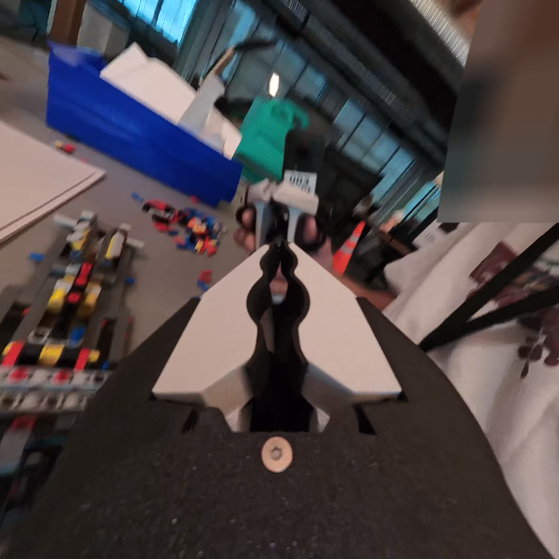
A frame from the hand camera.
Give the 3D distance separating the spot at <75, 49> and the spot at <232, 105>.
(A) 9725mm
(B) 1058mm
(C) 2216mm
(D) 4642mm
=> (D) 4642mm
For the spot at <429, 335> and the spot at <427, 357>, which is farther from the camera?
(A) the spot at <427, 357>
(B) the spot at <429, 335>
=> (B) the spot at <429, 335>
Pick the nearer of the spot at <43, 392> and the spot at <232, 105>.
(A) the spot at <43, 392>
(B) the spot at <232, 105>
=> (A) the spot at <43, 392>
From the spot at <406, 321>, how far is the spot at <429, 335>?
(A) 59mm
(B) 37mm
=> (B) 37mm
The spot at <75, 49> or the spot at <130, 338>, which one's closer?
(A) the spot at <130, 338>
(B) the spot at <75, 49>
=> (A) the spot at <130, 338>
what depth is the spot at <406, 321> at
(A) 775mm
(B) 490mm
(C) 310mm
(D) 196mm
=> (C) 310mm
